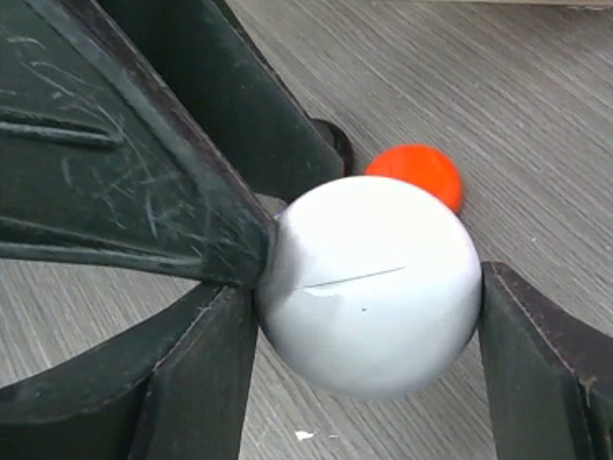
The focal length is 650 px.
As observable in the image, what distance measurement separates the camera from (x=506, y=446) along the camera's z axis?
115 mm

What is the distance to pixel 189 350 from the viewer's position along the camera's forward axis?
0.323 ft

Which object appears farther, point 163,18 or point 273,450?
point 273,450

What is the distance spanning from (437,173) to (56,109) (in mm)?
209

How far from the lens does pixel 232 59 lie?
166 mm

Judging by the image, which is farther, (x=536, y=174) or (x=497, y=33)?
(x=497, y=33)

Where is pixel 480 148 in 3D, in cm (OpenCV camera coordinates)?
(8.9, -4.1, 32.1)

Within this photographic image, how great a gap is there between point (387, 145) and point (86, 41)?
0.243m

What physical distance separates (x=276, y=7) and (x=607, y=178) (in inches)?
9.11

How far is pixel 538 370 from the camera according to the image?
0.090m

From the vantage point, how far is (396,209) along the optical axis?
130mm

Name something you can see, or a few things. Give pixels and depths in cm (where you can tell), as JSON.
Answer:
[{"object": "white round charging case", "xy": [372, 283], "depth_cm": 12.7}, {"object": "red round case", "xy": [414, 174]}]

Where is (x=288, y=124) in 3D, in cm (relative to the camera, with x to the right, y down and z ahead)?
(-0.4, -2.7, 16.7)

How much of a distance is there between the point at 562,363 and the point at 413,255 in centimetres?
4.7

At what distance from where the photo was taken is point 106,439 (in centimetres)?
7.1

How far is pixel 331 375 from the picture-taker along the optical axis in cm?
13.3

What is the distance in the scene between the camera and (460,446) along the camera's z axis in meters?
0.263

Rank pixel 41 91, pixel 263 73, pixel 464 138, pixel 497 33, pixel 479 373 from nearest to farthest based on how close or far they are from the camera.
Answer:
pixel 41 91
pixel 263 73
pixel 479 373
pixel 464 138
pixel 497 33
